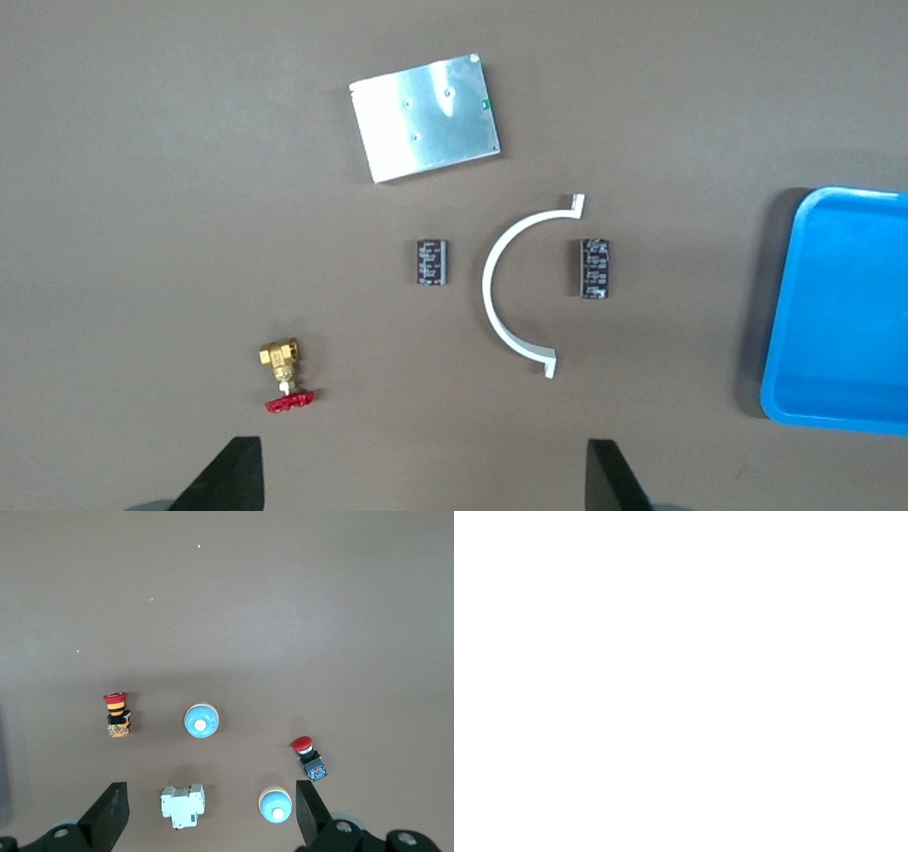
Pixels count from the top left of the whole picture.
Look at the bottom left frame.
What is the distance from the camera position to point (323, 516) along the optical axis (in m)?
0.509

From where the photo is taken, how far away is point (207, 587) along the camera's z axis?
0.521 m

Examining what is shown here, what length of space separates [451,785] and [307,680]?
36.6cm

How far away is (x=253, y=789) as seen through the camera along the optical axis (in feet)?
1.851

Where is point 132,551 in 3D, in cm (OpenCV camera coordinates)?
(-17.0, -23.3, 51.4)

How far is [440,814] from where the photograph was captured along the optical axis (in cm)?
57.1

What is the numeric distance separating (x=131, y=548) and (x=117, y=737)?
349 millimetres

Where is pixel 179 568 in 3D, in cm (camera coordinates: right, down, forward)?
(-8.6, -20.4, 51.7)

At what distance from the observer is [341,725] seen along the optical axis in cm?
55.0

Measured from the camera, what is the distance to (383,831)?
57.4cm

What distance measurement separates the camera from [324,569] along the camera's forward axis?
51.9cm

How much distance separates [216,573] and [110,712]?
1.040 feet

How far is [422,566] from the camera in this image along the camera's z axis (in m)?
0.518

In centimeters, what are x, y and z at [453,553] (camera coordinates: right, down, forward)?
(41.5, -23.5, 51.6)

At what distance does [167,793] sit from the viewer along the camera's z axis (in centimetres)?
53.5

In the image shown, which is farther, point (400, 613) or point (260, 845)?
point (260, 845)

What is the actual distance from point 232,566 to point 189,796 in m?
0.427

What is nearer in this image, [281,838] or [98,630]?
[98,630]

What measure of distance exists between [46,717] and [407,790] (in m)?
0.723

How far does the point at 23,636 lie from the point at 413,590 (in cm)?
72.7
